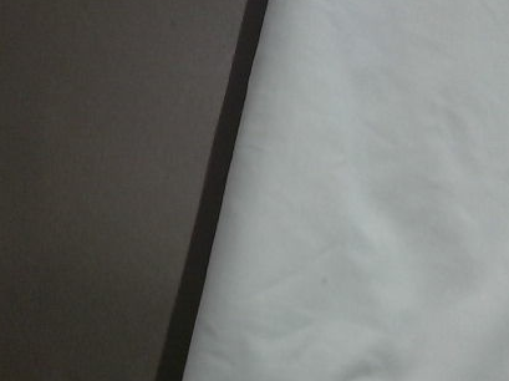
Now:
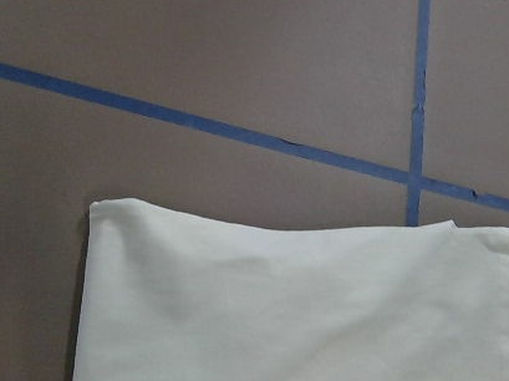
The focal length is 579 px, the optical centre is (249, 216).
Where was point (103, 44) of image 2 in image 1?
out of view
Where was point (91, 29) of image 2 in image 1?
out of view
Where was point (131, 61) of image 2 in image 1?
out of view
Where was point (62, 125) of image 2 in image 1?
out of view
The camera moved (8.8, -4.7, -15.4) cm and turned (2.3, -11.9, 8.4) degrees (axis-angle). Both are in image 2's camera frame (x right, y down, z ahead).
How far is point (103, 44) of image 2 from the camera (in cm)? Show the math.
In image 1: out of view, so can't triangulate
Depth: about 39.3 cm
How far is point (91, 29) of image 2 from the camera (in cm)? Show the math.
In image 1: out of view, so can't triangulate
Depth: about 39.4 cm
